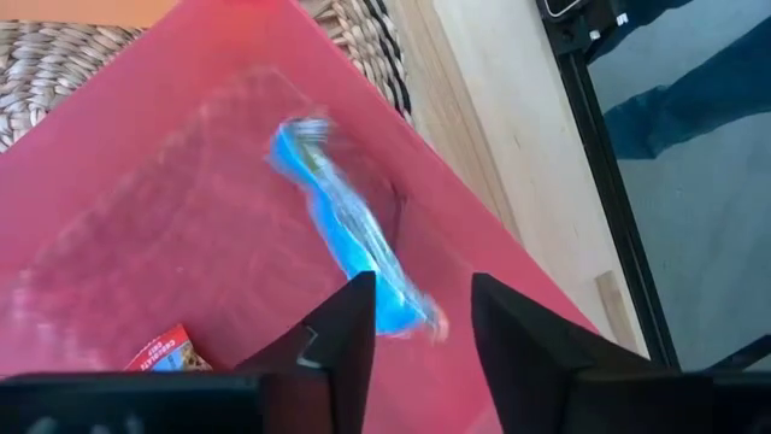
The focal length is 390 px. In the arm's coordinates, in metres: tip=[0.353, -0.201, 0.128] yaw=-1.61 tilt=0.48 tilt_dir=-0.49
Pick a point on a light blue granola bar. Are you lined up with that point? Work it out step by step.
Light blue granola bar: at (343, 223)
Going straight down, the gripper lands at: (382, 276)
Offset right in the picture ≈ -0.016 m
Offset up in the picture ≈ 0.023 m
Picture right, in the arm's axes = (cos(yaw), sin(yaw)) = (cos(-1.61), sin(-1.61)) = (-0.039, -0.999)
Picture up, in the arm's axes = (-sin(yaw), cos(yaw)) = (0.999, -0.039)
Move = offset right * picture right + offset up * picture up = -0.016 * (-0.039, -0.999) + 0.023 * (0.999, -0.039) = (0.024, 0.015) m
Goal = tip + move = (0.353, -0.201) + (0.024, 0.015) = (0.377, -0.186) m
Distance to move = sqrt(0.024^2 + 0.015^2) = 0.028 m
Lined up (within 0.02 m)? 0.028 >= 0.02, so no
